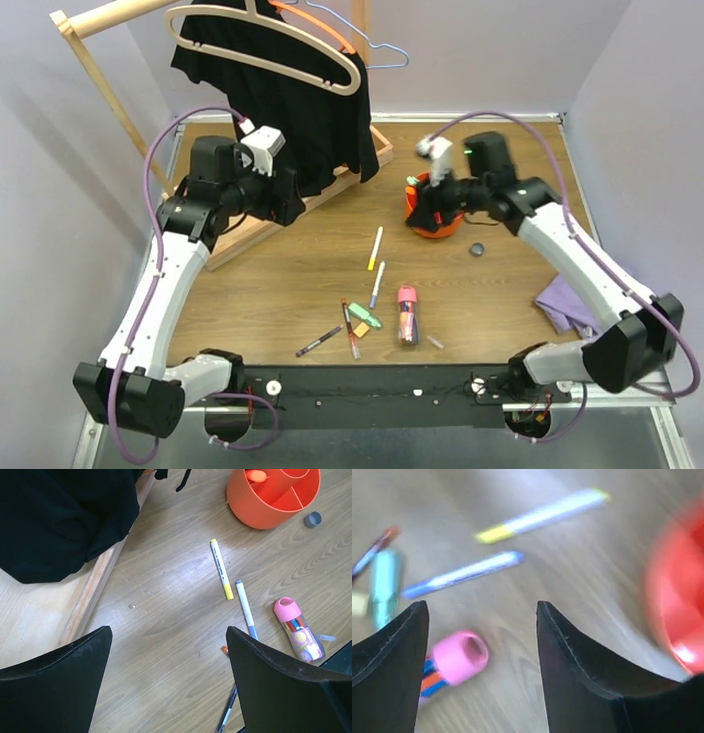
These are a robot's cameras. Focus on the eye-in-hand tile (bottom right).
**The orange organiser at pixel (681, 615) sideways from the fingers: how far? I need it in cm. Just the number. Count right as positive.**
13.9

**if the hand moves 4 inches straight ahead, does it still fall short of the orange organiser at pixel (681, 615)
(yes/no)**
No.

